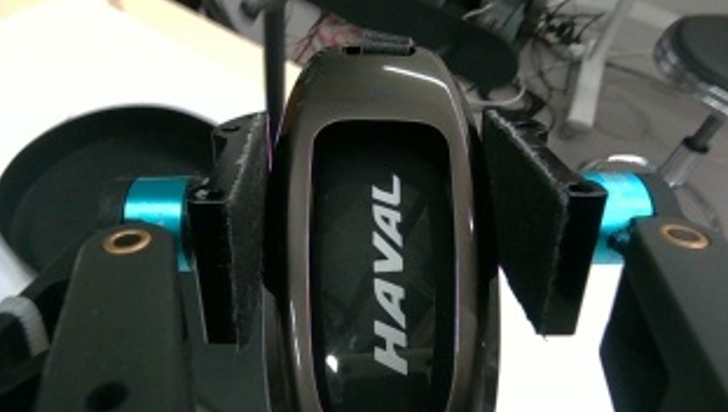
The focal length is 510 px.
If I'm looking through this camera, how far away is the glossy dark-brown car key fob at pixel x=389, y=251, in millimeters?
97
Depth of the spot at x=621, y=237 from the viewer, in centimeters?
8.6
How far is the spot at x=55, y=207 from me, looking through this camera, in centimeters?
33.0
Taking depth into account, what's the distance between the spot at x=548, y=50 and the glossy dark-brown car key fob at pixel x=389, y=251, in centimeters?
188.9
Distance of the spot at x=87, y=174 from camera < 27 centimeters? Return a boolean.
False
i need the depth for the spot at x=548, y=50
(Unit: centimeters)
178.7
